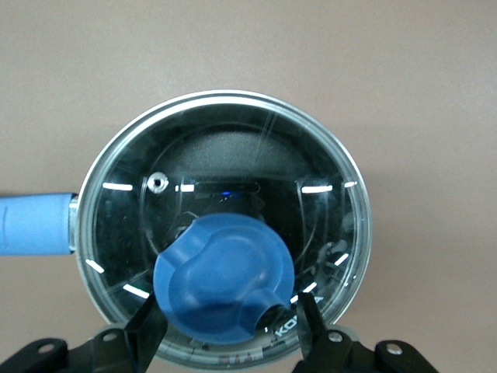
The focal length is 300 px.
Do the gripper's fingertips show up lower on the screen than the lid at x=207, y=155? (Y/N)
Y.
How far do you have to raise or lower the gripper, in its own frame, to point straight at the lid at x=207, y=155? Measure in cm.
Shift 8.1 cm up.
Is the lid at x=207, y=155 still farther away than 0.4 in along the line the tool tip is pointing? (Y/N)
Y
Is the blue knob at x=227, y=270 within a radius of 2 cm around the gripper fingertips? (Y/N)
N
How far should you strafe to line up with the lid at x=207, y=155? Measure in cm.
1.5 cm to the left, roughly.
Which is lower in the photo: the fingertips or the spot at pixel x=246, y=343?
In the photo, the spot at pixel x=246, y=343 appears lower than the fingertips.
